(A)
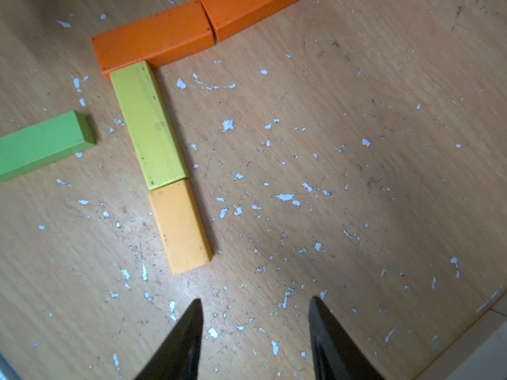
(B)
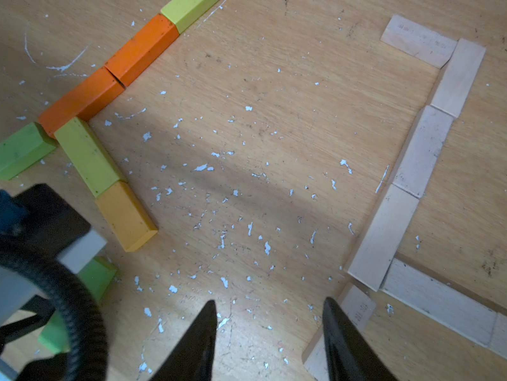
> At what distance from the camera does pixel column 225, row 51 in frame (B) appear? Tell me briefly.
I'd estimate 259 mm.
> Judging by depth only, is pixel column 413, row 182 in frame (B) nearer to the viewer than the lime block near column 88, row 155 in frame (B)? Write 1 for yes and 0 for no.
1
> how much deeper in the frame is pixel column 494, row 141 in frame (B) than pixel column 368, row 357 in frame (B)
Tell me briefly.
Pixel column 494, row 141 in frame (B) is farther by 147 mm.
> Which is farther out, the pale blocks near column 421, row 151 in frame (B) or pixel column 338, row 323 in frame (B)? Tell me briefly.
The pale blocks near column 421, row 151 in frame (B) lies farther out.
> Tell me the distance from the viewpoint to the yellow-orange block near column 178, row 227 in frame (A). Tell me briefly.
That's 153 mm.
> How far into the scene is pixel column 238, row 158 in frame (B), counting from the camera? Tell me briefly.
About 228 mm.
